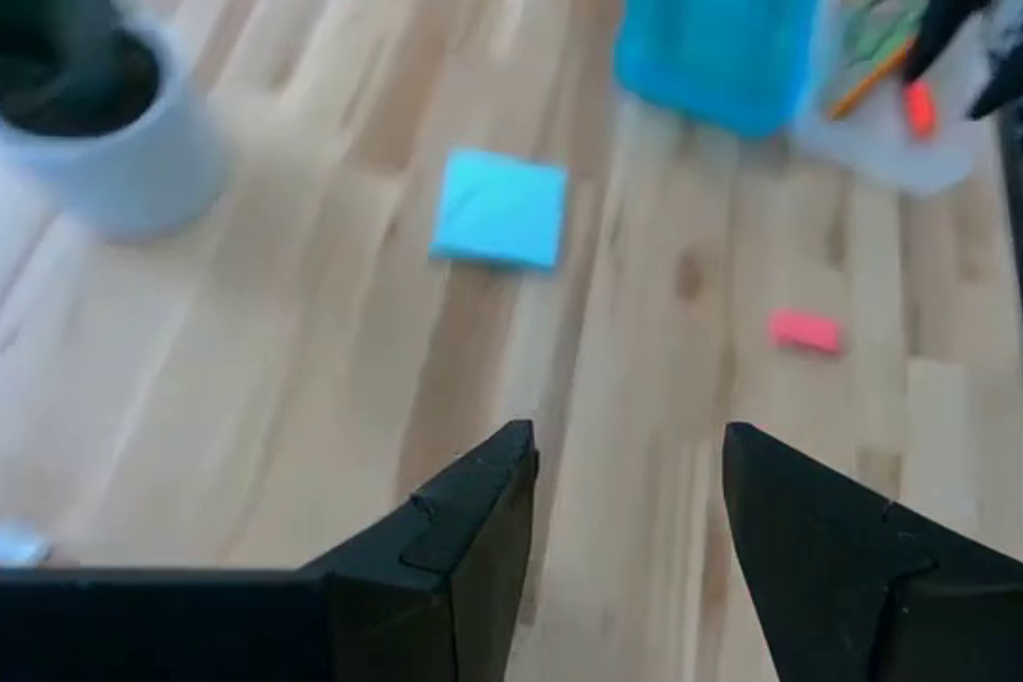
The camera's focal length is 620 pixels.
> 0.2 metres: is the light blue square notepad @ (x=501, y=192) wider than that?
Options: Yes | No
No
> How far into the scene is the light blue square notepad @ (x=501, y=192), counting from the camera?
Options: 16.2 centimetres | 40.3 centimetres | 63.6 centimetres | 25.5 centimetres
40.3 centimetres
